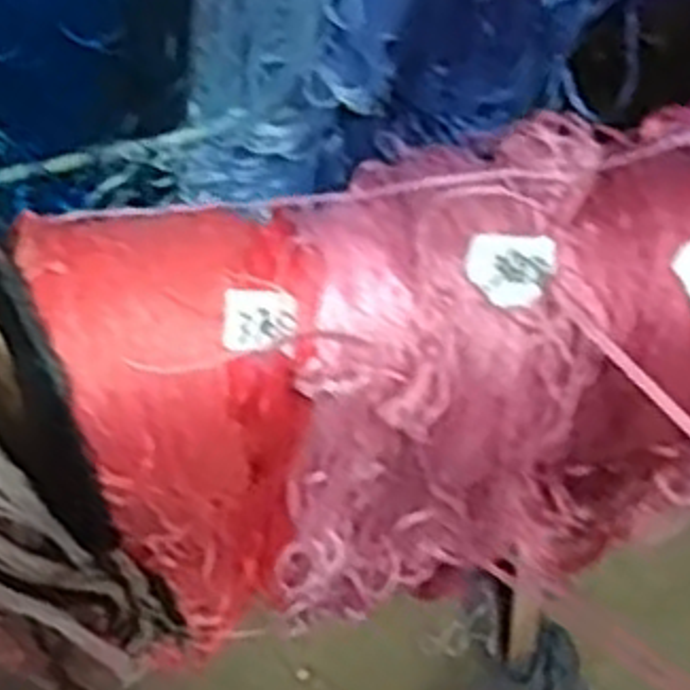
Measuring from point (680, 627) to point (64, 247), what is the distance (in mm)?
1213

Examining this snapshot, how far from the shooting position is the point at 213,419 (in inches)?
15.49

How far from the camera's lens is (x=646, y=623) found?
147.3 cm

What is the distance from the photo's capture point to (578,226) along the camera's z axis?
39.0 cm

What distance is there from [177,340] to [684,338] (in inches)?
6.06

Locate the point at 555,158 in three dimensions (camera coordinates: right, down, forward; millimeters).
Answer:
(68, -61, 410)

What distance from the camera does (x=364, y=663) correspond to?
4.418ft

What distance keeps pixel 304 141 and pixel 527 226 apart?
0.777 feet

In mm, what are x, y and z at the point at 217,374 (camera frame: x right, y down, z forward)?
(-39, 9, 384)

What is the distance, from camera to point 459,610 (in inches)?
53.07

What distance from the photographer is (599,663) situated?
4.507 feet

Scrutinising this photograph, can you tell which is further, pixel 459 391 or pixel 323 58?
pixel 323 58

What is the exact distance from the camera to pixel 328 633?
4.446ft

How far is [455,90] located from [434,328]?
229 millimetres

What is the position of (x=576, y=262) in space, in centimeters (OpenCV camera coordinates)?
(7.0, -2.6, 38.7)

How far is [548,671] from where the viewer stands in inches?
53.34

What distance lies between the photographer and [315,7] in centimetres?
50.3

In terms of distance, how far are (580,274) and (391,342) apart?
0.204 feet

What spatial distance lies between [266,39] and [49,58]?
9.1 centimetres
